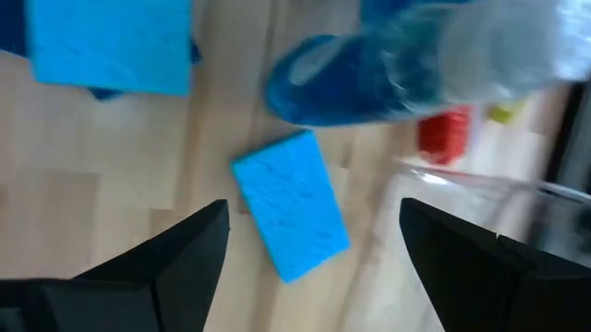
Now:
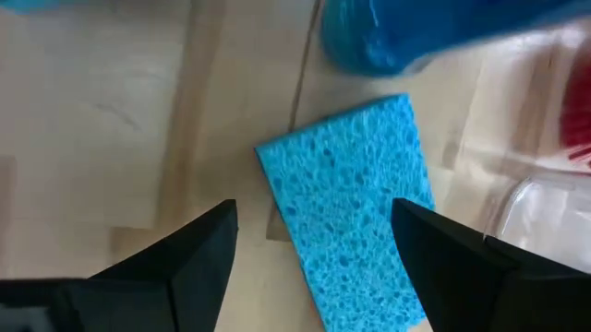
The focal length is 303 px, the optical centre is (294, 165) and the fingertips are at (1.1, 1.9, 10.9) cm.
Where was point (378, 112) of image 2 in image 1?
[294, 142]
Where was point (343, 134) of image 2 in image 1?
[276, 154]
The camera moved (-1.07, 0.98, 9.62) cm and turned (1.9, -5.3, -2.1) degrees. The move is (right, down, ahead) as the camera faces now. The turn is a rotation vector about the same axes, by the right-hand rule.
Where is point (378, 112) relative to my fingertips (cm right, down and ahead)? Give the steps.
Same point in image 1: (294, 142)
Lens distortion: small
Corrected for the turn = (294, 142) rotated by (-1.9, 5.3, 2.1) degrees = (323, 153)
Shift in x = 323 − 378 = -55 px
Pixels from centre = 323 − 294 = 29 px
Depth = (focal length × move right − pixels from centre × move ahead) ÷ shift = (303 × (-1.07) − 29 × 9.62) ÷ (-55) = (-324.21 − 278.98) ÷ (-55) = -603.19 ÷ (-55) = 11.0 cm
Right of the camera = (x − centre x) × depth ÷ focal length = (378 − 294) × 11.0 ÷ 303 = 3.0 cm
Down from the camera = (y − centre y) × depth ÷ focal length = (112 − 165) × 11.0 ÷ 303 = -1.9 cm
Offset = (right, down, depth) − fingertips = (3.0, -1.9, 11.0) − (1.1, 1.9, 10.9) = (1.9, -3.8, 0.1) cm
Would the fingertips close on that exact spot? no
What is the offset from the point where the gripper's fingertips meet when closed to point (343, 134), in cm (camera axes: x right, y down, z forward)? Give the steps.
Same point in image 1: (276, 154)
Lens distortion: small
Corrected for the turn = (276, 154) rotated by (-1.9, 5.3, 2.1) degrees = (304, 164)
Shift in x = 304 − 343 = -39 px
Pixels from centre = 304 − 294 = 10 px
Depth = (focal length × move right − pixels from centre × move ahead) ÷ shift = (303 × (-1.07) − 10 × 9.62) ÷ (-39) = (-324.21 − 96.2) ÷ (-39) = -420.41 ÷ (-39) = 10.8 cm
Right of the camera = (x − centre x) × depth ÷ focal length = (343 − 294) × 10.8 ÷ 303 = 1.7 cm
Down from the camera = (y − centre y) × depth ÷ focal length = (134 − 165) × 10.8 ÷ 303 = -1.1 cm
Offset = (right, down, depth) − fingertips = (1.7, -1.1, 10.8) − (1.1, 1.9, 10.9) = (0.6, -3.0, -0.1) cm
Would the fingertips close on that exact spot? no
